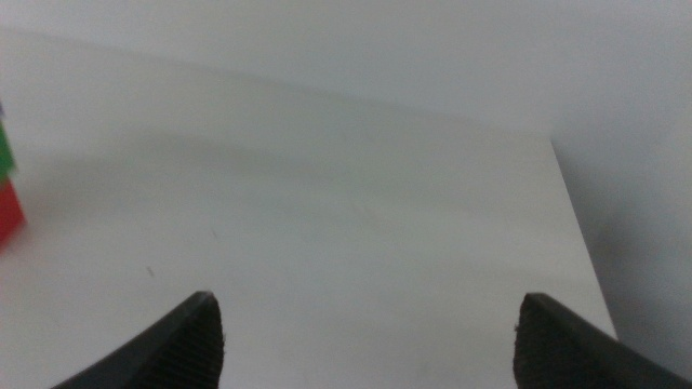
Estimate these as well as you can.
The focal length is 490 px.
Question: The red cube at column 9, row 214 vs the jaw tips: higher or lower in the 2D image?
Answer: Higher.

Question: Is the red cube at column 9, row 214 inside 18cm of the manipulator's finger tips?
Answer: No.

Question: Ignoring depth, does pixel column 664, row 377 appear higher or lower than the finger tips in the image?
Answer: Lower.

